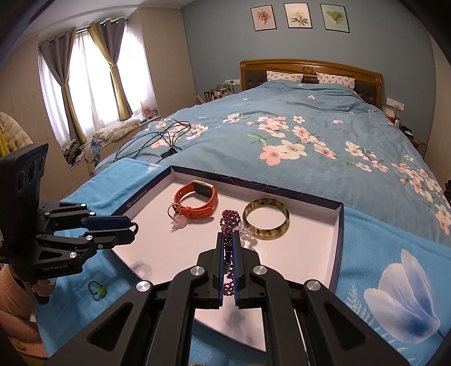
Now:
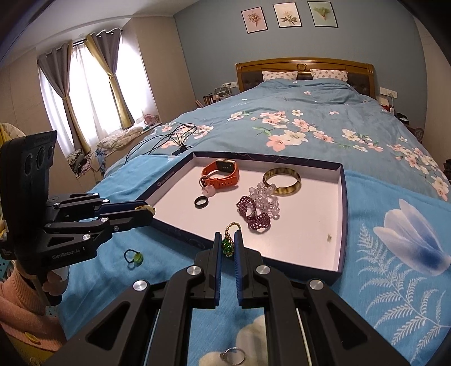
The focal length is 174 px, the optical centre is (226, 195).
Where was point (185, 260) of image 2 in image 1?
hidden
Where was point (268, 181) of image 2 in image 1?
[249, 216]
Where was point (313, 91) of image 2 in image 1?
[318, 95]
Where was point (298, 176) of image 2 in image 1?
[286, 212]
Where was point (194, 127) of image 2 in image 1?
[189, 126]
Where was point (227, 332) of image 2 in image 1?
out of view
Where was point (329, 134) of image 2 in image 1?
[331, 147]
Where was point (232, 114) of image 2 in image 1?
[229, 115]
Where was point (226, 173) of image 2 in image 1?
[203, 197]
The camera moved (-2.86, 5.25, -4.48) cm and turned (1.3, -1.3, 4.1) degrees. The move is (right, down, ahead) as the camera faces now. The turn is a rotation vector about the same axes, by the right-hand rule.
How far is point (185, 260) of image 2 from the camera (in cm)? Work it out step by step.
Same point in image 1: hidden, so can't triangulate
Depth ≈ 19.3 cm
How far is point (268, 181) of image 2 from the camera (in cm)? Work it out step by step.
Same point in image 1: (249, 216)
Lens distortion: small
With the camera's turn undone = (249, 216) rotated by (-1.3, 1.3, -4.1) degrees = (255, 218)
Shift in y = 218 − 181 = 37 px
Pixels from centre = 218 − 195 = 23 px
Depth = (focal length × move down − pixels from centre × move ahead) / shift = (174 × 5.25 − 23 × (-4.48)) / 37 = (913.5 − (-103.04)) / 37 = 1016.54 / 37 = 27.5 cm
